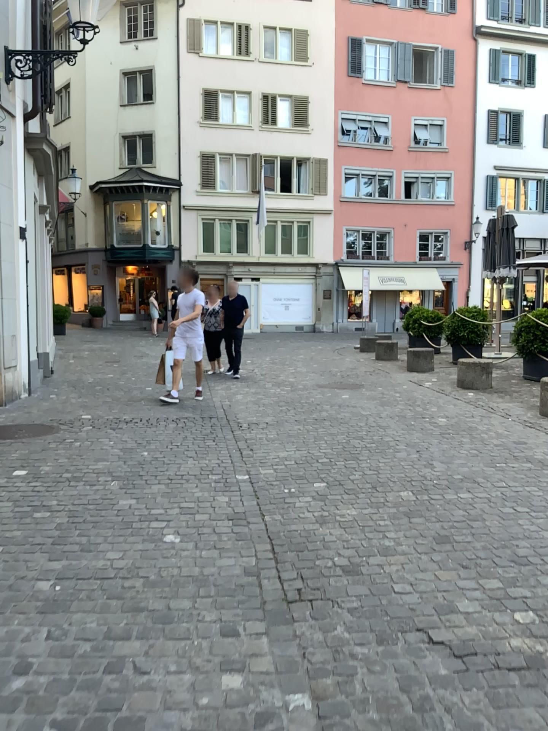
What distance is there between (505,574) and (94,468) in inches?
114

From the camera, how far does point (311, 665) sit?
2.16 meters

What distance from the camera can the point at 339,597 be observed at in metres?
2.64

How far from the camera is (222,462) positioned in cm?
471

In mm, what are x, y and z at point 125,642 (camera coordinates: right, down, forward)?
(-550, 1064, 2277)

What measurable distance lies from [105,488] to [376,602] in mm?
2137

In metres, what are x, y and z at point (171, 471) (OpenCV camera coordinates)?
(-0.74, 0.83, 4.46)

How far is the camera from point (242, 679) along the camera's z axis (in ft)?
6.82

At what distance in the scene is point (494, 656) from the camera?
2.19 m

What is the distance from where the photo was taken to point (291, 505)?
12.4 feet

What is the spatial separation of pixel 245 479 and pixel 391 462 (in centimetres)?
117

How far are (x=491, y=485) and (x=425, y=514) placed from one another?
2.57 ft

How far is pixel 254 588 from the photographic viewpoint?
2730 millimetres

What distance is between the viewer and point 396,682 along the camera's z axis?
2059mm

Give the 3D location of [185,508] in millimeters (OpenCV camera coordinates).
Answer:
(-534, 922, 3730)

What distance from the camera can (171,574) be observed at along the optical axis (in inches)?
112

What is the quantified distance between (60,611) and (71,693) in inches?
22.3
